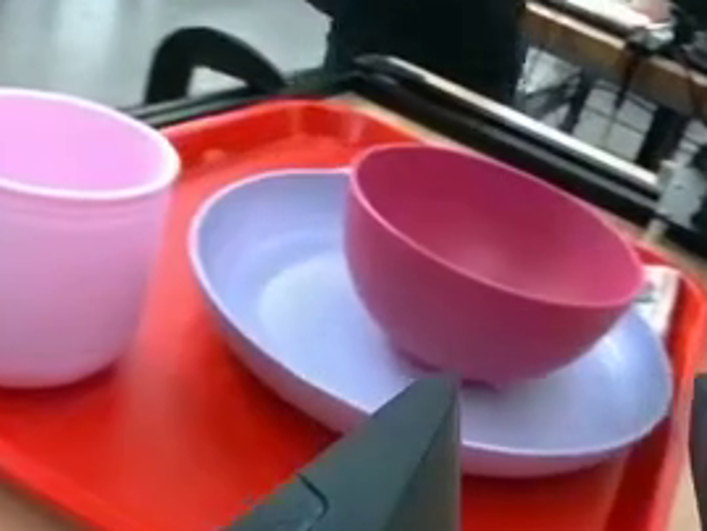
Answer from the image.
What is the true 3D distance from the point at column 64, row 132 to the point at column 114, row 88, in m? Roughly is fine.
2.9
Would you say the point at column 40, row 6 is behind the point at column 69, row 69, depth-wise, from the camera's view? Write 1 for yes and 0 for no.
1
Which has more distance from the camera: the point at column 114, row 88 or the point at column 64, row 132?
point at column 114, row 88
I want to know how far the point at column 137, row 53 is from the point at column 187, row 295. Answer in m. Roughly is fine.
3.2
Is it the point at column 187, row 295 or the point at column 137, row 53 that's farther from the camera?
point at column 137, row 53
